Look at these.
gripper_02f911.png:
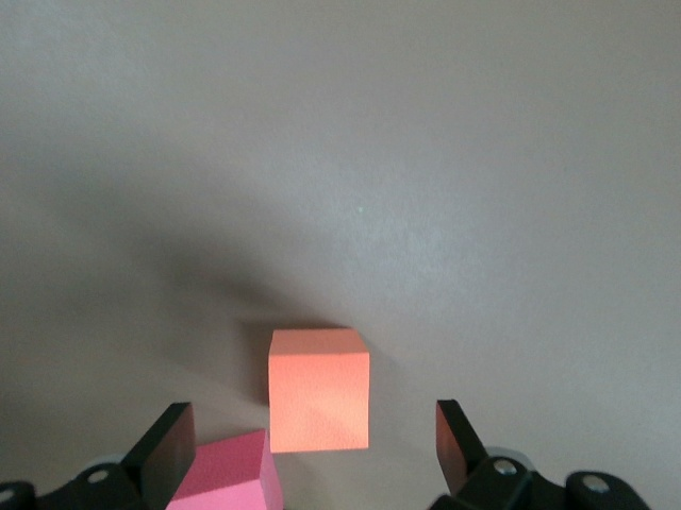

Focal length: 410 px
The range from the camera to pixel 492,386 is 0.32 m.
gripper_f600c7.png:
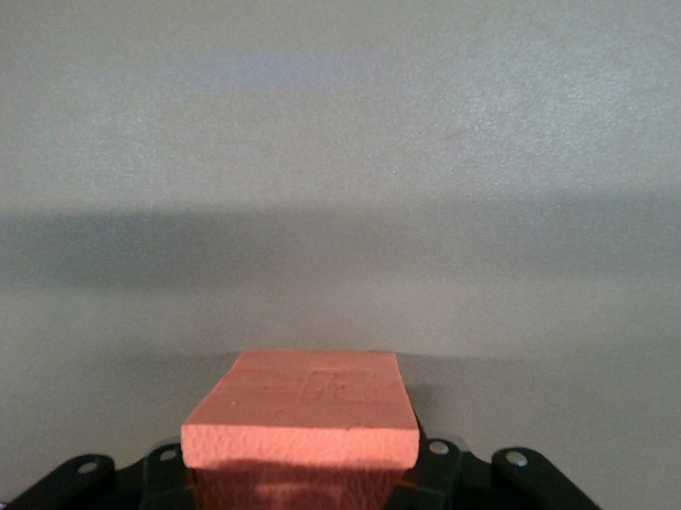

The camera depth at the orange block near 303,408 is 0.11 m.
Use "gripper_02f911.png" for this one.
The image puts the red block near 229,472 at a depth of 0.26 m.
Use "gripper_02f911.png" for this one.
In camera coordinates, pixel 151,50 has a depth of 0.27 m.
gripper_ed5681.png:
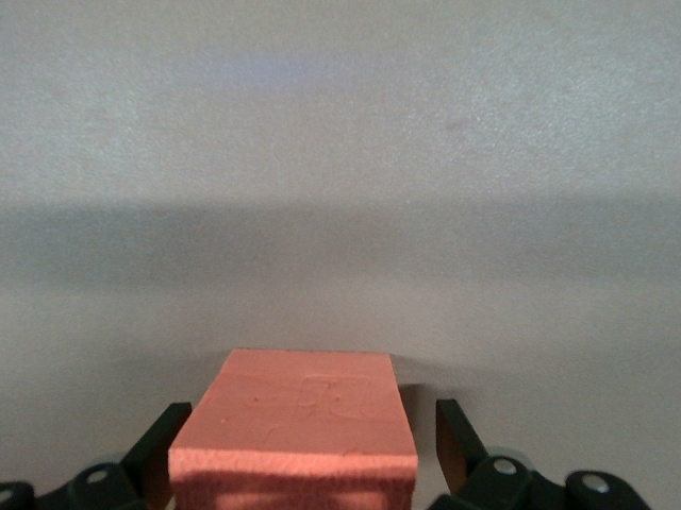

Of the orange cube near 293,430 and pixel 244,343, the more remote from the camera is pixel 244,343.
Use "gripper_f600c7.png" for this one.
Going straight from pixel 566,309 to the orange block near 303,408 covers 0.11 m.
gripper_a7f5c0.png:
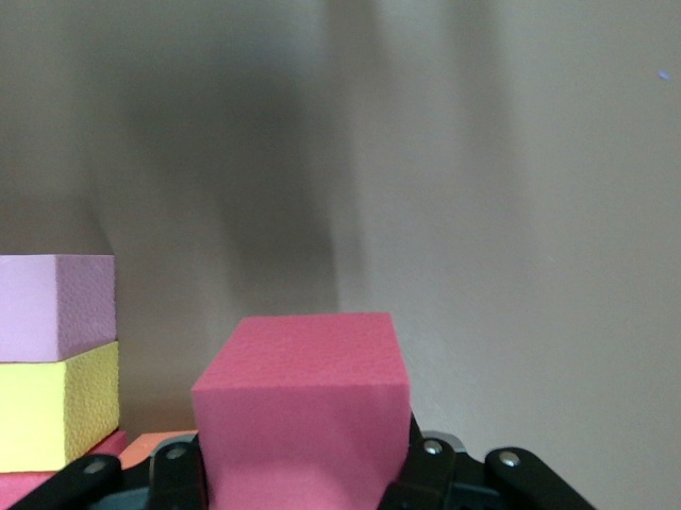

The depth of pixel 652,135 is 0.30 m.
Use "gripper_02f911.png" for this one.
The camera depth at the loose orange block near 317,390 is 0.25 m.
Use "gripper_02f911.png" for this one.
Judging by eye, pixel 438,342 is 0.31 m from the camera.
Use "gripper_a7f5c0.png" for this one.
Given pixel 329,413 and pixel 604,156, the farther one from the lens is pixel 604,156.
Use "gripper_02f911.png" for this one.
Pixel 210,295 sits 0.29 m from the camera.
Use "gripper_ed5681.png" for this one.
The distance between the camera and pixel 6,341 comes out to 0.16 m.
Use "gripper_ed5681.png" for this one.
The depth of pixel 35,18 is 0.14 m.
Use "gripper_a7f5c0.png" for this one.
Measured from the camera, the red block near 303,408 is 0.11 m away.
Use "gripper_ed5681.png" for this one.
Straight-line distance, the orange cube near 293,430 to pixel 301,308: 0.05 m.
